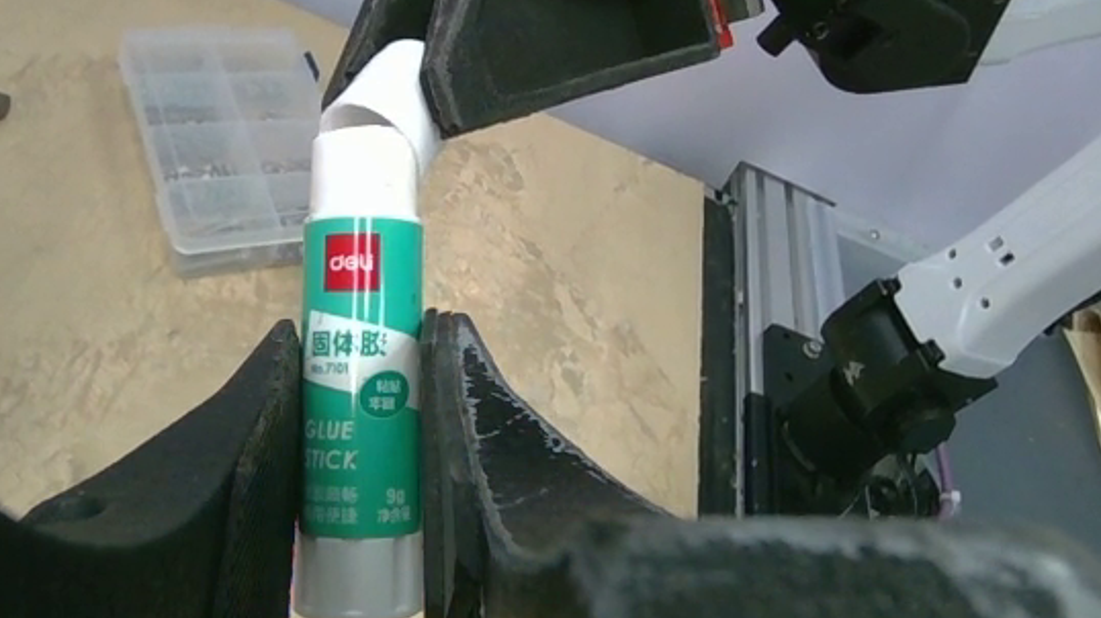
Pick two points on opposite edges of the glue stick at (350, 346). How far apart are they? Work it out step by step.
Actual size ~ 1.7 cm
Opposite edges: (303, 345), (417, 349)
Size in the image = sqrt((417 - 303)**2 + (349 - 345)**2) = 114 px
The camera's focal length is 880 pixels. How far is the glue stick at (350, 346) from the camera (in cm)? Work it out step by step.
Depth = focal length * actual size / size in the image = 880 * 1.7 / 114 = 13.1 cm
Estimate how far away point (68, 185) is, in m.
0.582
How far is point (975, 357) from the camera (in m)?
0.506
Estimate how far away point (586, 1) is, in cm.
18.1
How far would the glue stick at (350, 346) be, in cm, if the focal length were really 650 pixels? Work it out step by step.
Depth = focal length * actual size / size in the image = 650 * 1.7 / 114 = 9.7 cm
